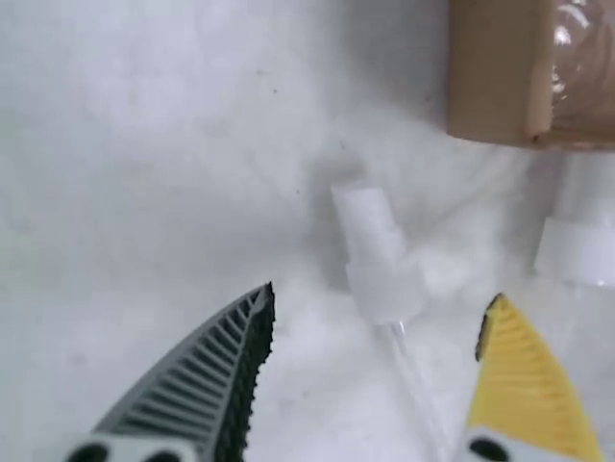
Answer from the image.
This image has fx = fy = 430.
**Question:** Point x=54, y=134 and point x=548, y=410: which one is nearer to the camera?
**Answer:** point x=548, y=410

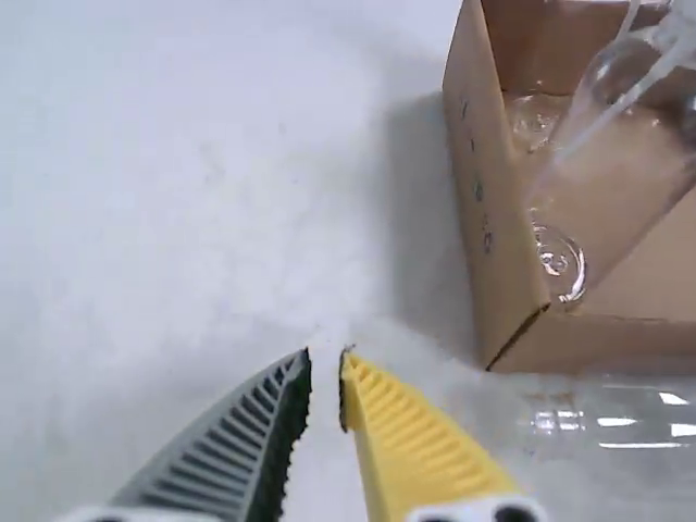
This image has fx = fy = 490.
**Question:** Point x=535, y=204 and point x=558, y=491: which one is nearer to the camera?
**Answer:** point x=558, y=491

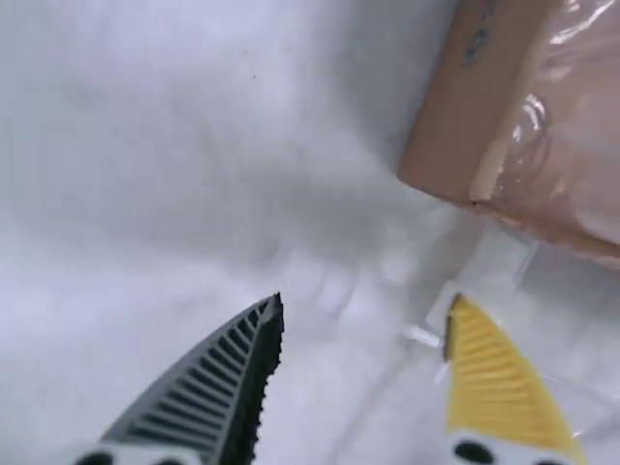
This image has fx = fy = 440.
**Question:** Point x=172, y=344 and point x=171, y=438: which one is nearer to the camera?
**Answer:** point x=171, y=438

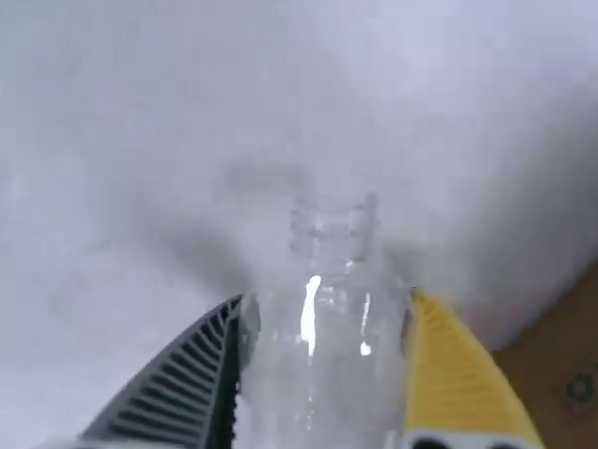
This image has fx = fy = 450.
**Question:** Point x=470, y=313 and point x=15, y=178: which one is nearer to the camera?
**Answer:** point x=15, y=178

